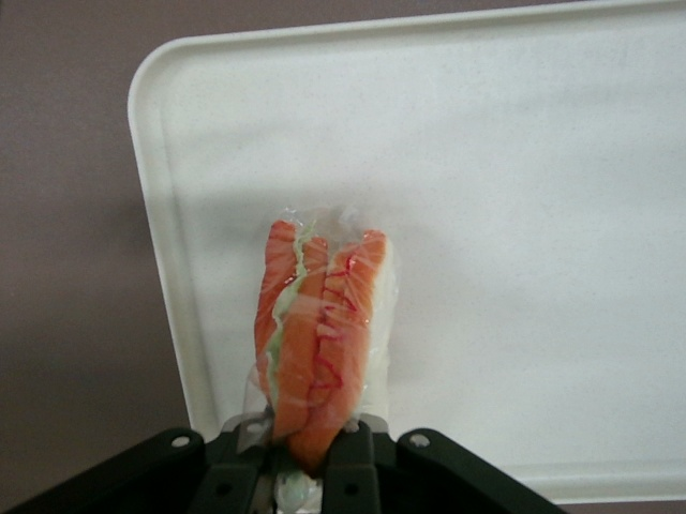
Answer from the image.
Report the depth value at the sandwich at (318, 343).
13.0 centimeters

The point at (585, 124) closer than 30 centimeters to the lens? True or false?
True

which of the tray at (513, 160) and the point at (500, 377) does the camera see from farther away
The point at (500, 377)

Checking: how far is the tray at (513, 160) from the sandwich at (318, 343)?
14.1 centimeters

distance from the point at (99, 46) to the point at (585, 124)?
23.8 centimeters

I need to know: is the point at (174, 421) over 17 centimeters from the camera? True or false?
True

